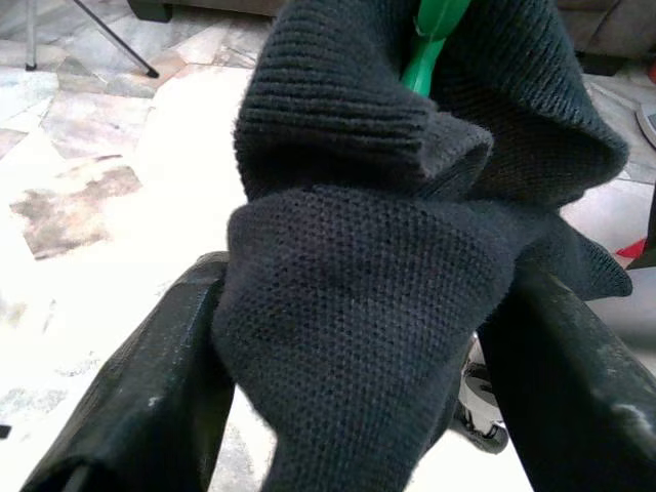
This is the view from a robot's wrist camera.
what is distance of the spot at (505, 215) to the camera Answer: 7.6 cm
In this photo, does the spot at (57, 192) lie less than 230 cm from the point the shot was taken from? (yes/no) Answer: Yes
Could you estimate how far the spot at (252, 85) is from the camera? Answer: 6.0 cm
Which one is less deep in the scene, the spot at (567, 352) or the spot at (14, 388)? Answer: The spot at (567, 352)
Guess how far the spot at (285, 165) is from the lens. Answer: 6.4 cm
